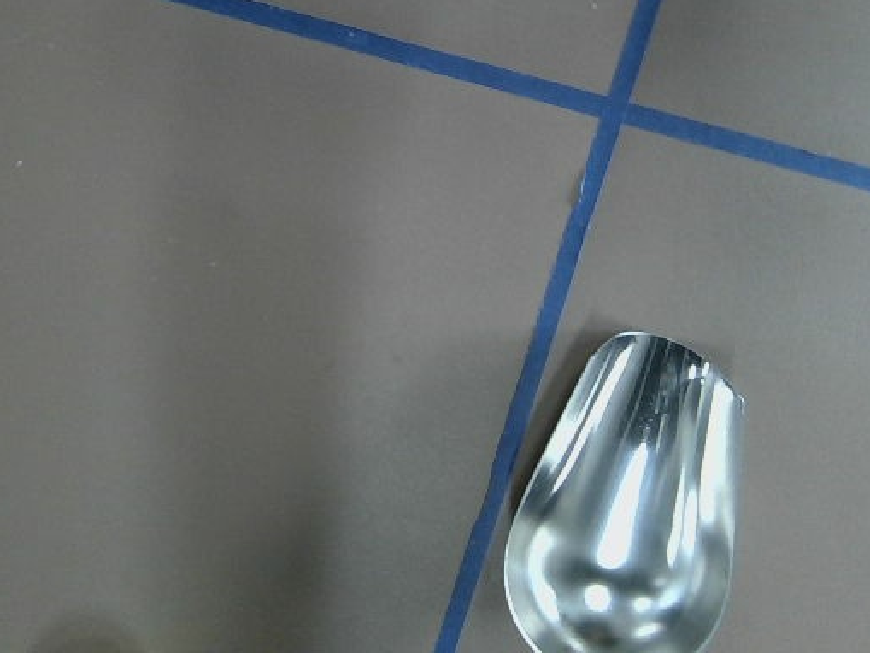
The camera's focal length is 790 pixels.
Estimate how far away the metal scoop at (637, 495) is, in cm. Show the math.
Actual span ~ 9.4 cm
Edge pixels: (527, 487), (733, 502)
Span in pixels = sqrt((733 - 527)**2 + (502 - 487)**2) = 207 px
Depth = focal length * actual span / span in pixels = 790 * 9.4 / 207 = 35.9 cm
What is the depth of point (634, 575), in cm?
35.2
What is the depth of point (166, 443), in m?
0.38
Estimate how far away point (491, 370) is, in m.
0.37
